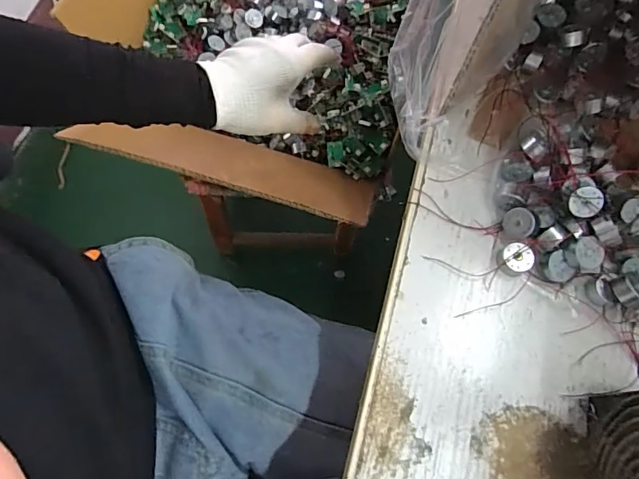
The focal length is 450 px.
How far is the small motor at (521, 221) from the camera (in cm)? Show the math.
Opposite edges: (500, 223), (537, 223)
True size ≈ 2.8 cm
Size in pixels = 537 - 500 = 37 px
Distance from the camera = focal length * true size / size in pixels = 450 * 2.8 / 37 = 34.1 cm
